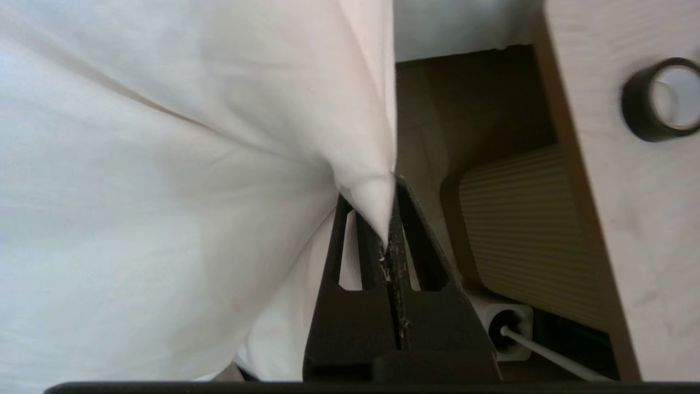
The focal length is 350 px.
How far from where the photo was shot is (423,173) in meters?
0.781

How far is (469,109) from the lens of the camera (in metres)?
0.791

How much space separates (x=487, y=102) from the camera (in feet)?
2.615

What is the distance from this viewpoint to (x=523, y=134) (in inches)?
32.12

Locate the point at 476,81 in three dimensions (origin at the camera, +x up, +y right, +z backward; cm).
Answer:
(26.5, 27.6, -78.9)

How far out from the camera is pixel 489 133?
2.639 ft

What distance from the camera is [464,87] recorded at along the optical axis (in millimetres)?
786

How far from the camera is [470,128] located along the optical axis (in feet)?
2.609

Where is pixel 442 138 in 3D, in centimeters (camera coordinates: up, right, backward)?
(13.6, 20.0, -78.6)

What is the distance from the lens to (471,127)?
795 millimetres

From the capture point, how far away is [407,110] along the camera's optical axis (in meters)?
0.769

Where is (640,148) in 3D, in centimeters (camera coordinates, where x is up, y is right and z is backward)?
(4.3, 24.1, -29.3)
